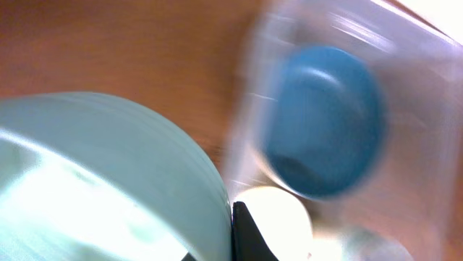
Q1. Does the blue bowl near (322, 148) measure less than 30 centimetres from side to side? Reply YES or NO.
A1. YES

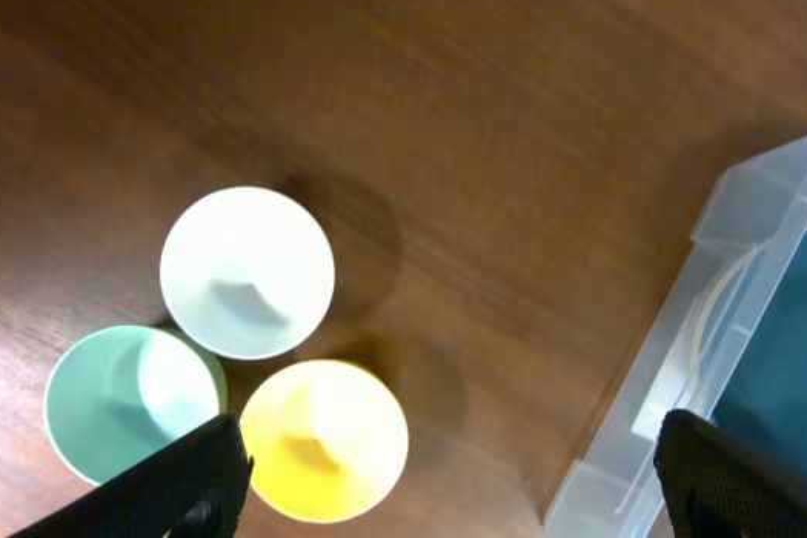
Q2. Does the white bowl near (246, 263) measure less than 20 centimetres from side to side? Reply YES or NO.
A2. YES

